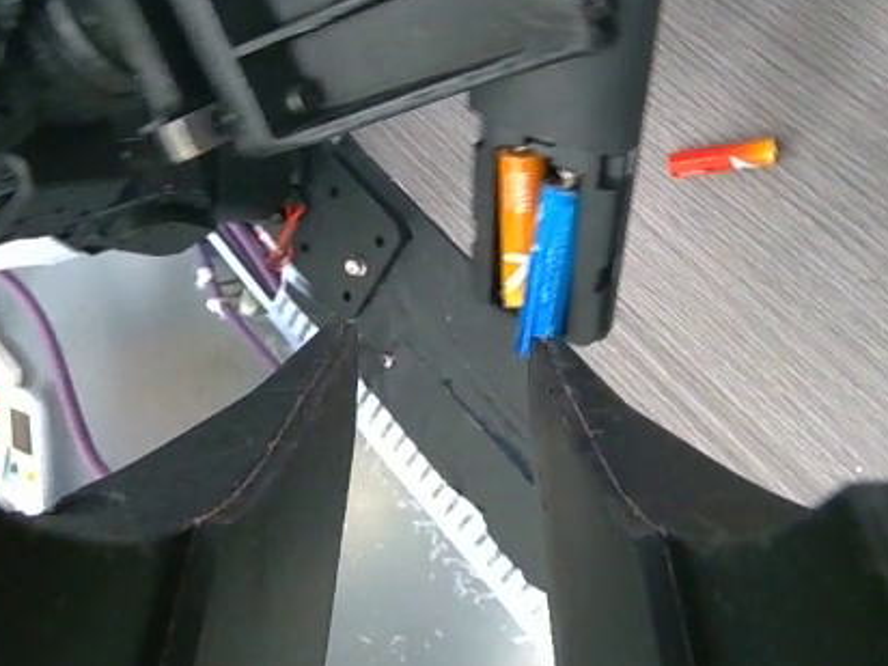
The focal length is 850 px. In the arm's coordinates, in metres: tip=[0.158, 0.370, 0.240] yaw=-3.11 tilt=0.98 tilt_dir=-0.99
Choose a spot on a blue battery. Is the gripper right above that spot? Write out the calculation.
Blue battery: at (555, 231)
Spot straight below the gripper: (595, 309)
Offset right in the image ≈ -0.003 m
Offset up in the image ≈ 0.018 m
Image right, in the arm's axes = (cos(yaw), sin(yaw)) = (cos(-3.11), sin(-3.11)) = (-1.000, -0.032)
Image up, in the arm's axes = (-sin(yaw), cos(yaw)) = (0.032, -1.000)
Move = offset right · image right + offset up · image up = -0.003 · (-1.000, -0.032) + 0.018 · (0.032, -1.000) = (0.004, -0.018) m
Goal = tip + move = (0.158, 0.370) + (0.004, -0.018) = (0.162, 0.352) m
Length of the move = √(0.004² + (-0.018)²) = 0.018 m
Lined up (within 0.02 m)? 0.018 < 0.02, so yes
